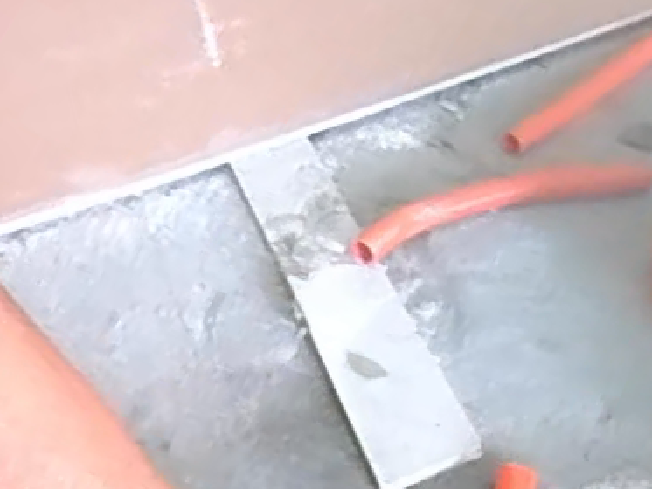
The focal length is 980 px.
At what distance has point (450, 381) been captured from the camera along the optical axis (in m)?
0.588

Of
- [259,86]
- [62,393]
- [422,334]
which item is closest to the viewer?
[62,393]

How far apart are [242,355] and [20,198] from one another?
208 mm

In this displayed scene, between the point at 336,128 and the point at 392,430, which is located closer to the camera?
the point at 392,430

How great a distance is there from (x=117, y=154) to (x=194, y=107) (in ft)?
0.210

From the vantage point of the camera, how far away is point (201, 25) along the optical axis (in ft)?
2.223

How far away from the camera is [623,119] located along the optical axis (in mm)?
734

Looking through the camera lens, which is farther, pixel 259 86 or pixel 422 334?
pixel 259 86

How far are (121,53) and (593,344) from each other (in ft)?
1.224

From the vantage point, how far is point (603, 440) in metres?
0.546

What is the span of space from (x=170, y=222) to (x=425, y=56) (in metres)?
0.235

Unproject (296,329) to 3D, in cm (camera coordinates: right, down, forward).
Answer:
(-1.9, 5.4, 62.6)

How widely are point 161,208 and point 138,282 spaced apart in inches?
2.78

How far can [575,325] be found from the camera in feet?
1.980

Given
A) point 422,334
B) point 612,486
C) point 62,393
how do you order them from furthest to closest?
point 422,334
point 612,486
point 62,393

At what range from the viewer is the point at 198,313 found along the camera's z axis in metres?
0.649

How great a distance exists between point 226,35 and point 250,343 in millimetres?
217

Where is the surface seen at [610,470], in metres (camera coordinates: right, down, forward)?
(0.158, 0.125, 0.533)

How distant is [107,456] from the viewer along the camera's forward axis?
1.129 feet

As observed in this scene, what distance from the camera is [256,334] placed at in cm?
63.0

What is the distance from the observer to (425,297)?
64.1cm

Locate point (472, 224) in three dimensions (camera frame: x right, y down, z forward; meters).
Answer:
(0.103, -0.014, 0.679)

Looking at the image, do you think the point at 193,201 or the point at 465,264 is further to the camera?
the point at 193,201
